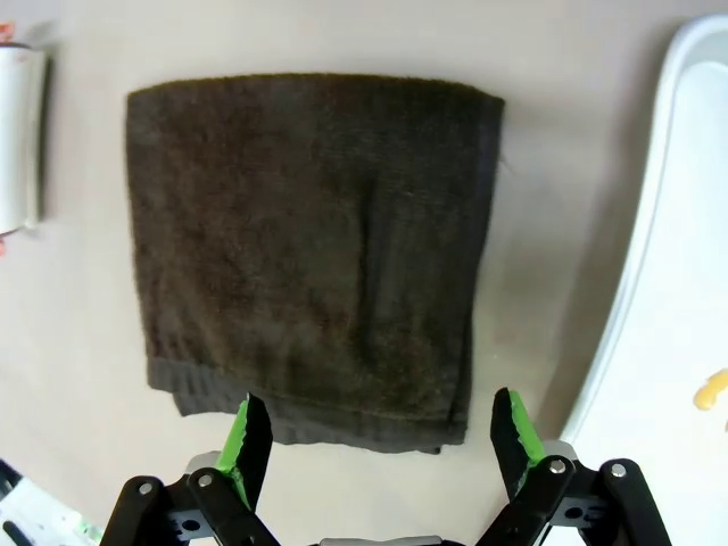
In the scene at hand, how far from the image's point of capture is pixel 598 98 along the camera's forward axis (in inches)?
5.12

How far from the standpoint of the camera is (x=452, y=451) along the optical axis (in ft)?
0.624

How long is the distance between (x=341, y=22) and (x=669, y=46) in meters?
0.134

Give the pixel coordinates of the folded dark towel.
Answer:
[308,239]

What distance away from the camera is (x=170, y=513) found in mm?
84

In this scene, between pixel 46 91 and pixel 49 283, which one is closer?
pixel 46 91

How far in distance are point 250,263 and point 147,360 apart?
0.091 metres

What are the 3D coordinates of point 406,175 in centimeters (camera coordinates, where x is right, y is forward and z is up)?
(1.5, 14.9, 3.8)

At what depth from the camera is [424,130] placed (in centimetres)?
14.1

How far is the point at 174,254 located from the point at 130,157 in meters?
0.054

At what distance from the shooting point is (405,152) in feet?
0.480

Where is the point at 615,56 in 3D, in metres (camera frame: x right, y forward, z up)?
(0.097, 0.123, 0.087)

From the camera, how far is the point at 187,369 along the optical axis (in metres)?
0.197

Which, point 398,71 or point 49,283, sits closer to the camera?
point 398,71

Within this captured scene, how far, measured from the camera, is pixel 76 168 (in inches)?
7.33

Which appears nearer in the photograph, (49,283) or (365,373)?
(365,373)

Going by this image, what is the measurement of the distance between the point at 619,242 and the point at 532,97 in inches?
2.62

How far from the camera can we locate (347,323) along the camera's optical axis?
0.172m
